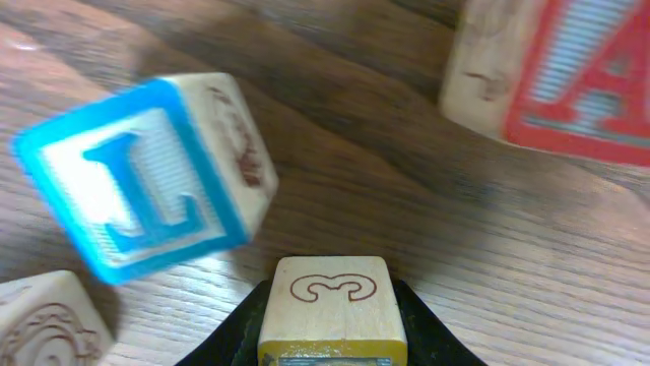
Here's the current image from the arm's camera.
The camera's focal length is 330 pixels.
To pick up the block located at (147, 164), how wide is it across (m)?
0.029 metres
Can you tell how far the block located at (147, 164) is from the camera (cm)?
5.3 centimetres
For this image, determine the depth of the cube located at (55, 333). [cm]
8.6 centimetres
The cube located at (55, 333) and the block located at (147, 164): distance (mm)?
69 millimetres
